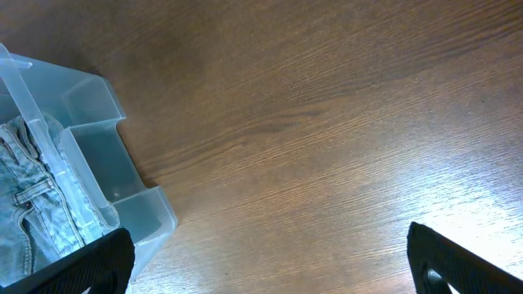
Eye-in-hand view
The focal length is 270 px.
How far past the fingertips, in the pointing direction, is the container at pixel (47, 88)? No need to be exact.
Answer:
~0.24 m
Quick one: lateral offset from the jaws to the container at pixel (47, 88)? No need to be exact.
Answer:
0.25 m left
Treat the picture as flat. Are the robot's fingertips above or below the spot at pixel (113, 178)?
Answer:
below
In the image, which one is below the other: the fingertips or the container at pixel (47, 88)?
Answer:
the fingertips
